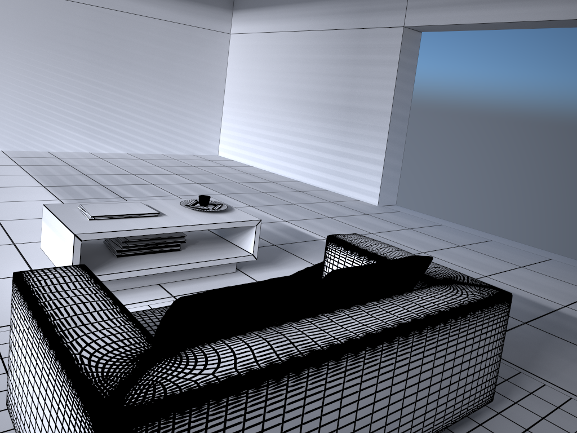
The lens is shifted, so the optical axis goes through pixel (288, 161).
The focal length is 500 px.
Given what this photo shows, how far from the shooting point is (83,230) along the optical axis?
104 inches

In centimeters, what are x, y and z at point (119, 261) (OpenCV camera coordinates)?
(-99, 59, 292)

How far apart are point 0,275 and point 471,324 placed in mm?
2574

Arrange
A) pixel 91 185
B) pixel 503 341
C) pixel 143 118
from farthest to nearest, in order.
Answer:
pixel 143 118 → pixel 91 185 → pixel 503 341

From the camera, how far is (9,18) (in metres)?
6.78

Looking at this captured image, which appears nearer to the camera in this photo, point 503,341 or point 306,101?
point 503,341

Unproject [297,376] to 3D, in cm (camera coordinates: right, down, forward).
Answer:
(2, 55, 128)

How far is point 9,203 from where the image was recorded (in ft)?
14.4

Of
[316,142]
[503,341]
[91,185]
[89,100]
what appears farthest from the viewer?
[89,100]

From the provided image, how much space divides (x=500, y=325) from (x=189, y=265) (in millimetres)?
1793

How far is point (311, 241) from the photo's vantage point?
4.36 m

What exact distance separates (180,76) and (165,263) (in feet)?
19.7

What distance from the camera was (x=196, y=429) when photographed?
1.10 meters

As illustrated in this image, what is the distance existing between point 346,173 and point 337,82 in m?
1.26

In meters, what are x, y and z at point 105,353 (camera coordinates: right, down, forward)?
(-0.44, 0.47, 1.20)

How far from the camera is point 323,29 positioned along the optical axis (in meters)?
7.08

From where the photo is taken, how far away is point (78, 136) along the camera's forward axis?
7609 mm

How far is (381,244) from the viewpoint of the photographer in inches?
96.2

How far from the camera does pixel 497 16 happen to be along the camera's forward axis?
508 centimetres

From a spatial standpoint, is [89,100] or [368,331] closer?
[368,331]

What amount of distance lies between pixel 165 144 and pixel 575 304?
663 cm

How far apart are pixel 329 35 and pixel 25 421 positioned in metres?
6.22

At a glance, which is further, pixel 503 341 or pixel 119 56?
pixel 119 56
